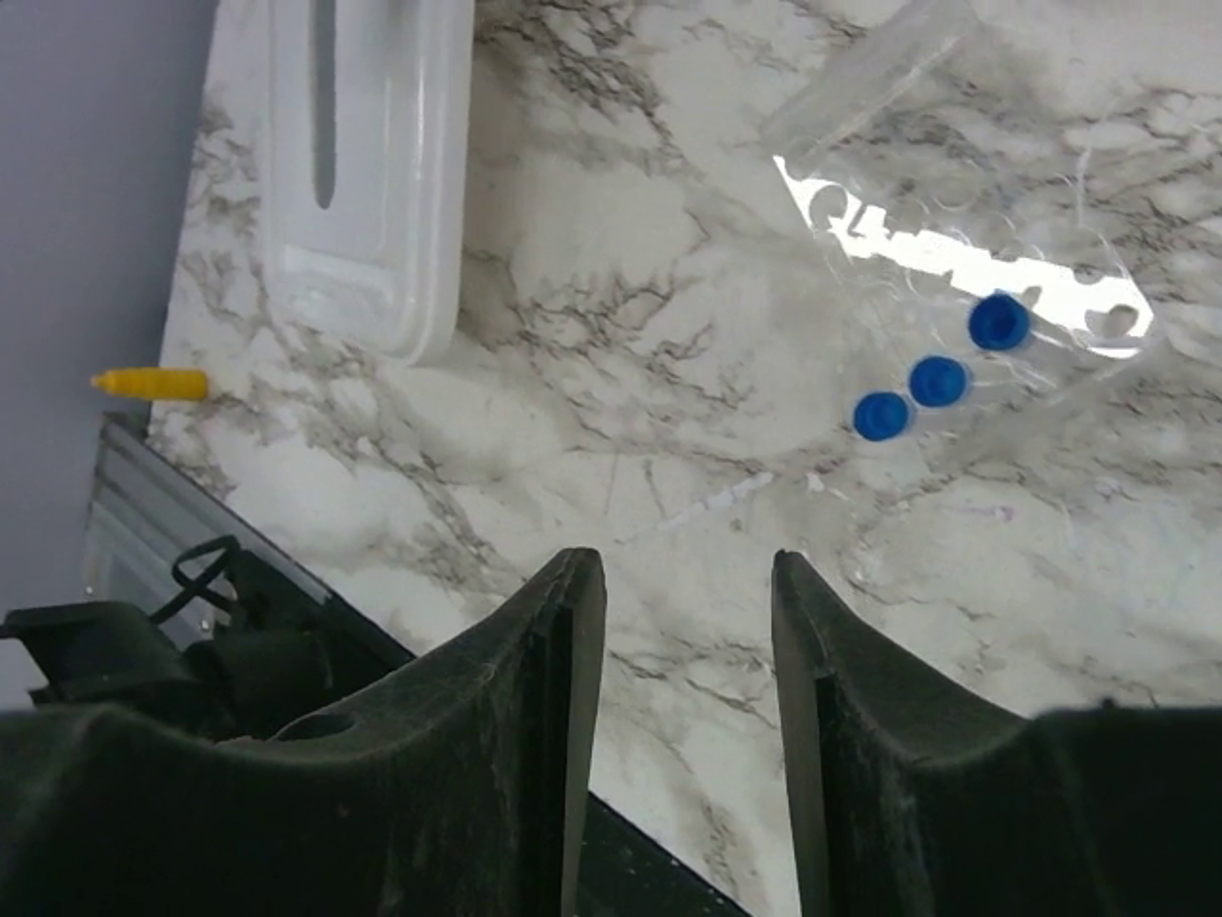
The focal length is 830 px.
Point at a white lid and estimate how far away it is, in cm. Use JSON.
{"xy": [369, 56], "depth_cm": 33.7}
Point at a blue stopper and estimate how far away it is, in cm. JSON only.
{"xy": [938, 383], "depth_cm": 20.6}
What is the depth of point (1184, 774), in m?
0.032
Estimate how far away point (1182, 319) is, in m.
0.248
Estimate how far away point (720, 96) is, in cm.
32.8
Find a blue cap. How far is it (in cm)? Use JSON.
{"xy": [999, 319], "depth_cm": 19.5}
